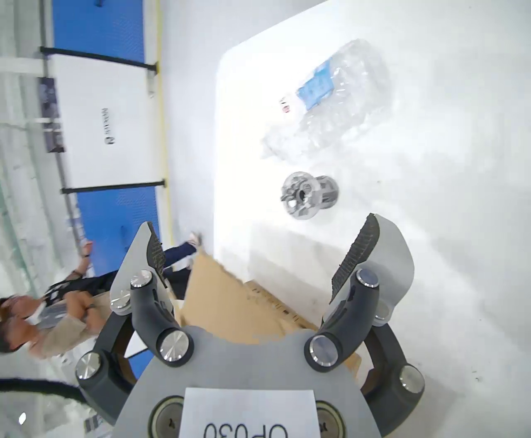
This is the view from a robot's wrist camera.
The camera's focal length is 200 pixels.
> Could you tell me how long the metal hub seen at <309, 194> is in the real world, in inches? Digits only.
3
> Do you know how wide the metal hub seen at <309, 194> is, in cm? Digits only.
5
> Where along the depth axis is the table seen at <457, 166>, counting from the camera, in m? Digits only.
0.16
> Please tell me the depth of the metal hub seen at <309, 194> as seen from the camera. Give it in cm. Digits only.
22
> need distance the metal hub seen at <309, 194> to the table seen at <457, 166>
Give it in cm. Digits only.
13
